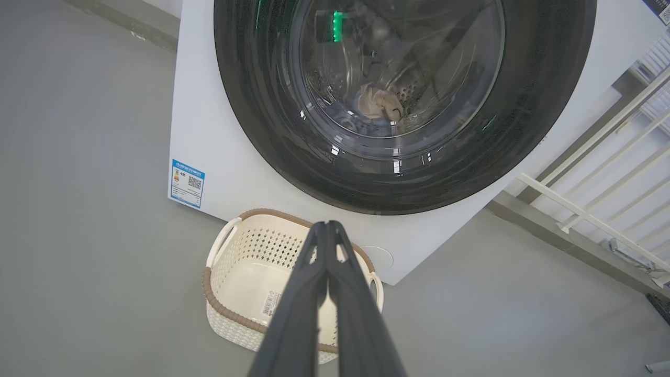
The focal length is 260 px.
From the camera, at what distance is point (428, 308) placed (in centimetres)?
66.1

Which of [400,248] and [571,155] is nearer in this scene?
[400,248]

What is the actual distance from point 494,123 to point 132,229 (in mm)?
657

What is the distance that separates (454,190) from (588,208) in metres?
1.55

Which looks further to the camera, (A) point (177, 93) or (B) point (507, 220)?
(B) point (507, 220)

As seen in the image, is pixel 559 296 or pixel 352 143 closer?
pixel 352 143

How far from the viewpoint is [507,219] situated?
1.32 metres

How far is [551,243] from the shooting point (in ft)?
4.43

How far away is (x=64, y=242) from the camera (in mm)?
423

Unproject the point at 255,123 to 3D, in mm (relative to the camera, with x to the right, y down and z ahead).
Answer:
(-116, -87, 383)

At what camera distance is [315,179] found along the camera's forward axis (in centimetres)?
42.7

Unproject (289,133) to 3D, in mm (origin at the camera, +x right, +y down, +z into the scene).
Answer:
(-66, -74, 393)

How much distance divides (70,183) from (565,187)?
199.1 cm

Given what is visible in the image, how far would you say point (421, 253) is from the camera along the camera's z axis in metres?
0.56

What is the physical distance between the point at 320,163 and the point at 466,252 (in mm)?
777

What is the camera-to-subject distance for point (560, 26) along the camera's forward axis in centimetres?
27.4

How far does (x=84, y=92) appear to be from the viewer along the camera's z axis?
67.6 centimetres

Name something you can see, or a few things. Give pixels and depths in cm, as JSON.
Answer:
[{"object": "white railing", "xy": [578, 211], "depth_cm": 137.6}]
